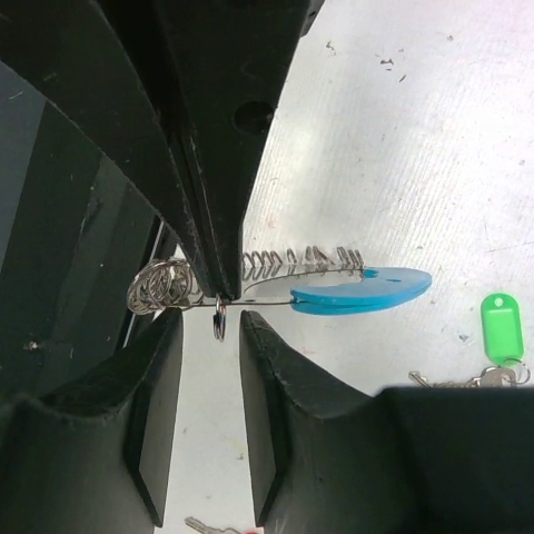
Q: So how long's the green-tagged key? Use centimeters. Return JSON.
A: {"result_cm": 4.8}
